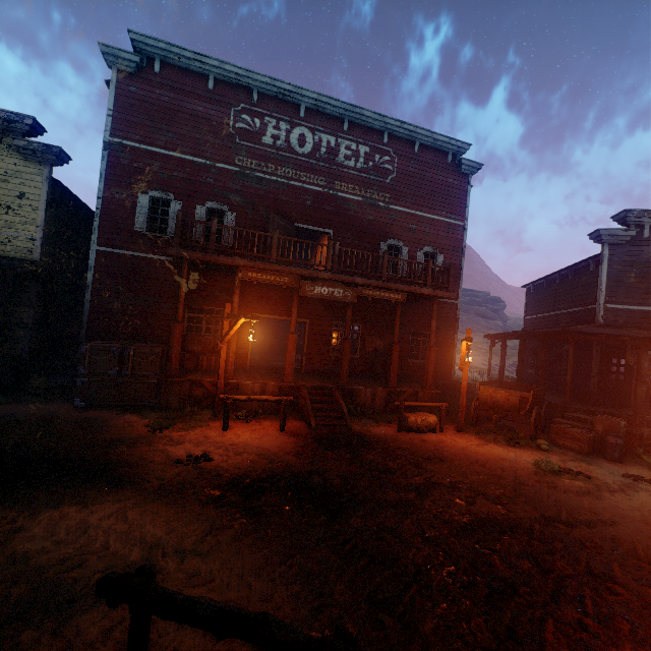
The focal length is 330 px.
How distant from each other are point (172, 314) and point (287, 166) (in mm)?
7741

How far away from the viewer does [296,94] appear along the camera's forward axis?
13688 millimetres

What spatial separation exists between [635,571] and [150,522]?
21.6 feet

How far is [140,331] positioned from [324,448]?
8503mm

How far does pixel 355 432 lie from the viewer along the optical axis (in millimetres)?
9477

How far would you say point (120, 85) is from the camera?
39.0 ft

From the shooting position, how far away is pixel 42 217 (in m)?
11.1

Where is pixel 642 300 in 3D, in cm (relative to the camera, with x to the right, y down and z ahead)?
(1279, -101, 1314)

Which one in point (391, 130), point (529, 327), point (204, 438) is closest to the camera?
point (204, 438)

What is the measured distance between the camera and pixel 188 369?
1156 centimetres

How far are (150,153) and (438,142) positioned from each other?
1289cm

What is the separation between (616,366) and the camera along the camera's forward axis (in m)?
13.2

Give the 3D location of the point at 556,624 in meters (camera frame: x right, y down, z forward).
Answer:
(2.42, 3.13, 3.41)

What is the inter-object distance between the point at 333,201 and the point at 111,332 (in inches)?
404

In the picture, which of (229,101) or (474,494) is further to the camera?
(229,101)

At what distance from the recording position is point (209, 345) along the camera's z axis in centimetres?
1171

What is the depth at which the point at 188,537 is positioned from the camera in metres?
4.19

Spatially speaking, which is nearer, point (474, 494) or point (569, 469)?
point (474, 494)

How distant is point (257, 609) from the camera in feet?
10.6

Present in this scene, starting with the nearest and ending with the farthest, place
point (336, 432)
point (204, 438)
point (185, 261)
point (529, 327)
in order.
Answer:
point (204, 438) → point (336, 432) → point (185, 261) → point (529, 327)

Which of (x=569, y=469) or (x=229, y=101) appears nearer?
(x=569, y=469)

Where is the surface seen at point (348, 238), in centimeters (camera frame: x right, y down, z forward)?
(103, -392, 1466)

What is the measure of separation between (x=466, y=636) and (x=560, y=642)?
0.95 meters
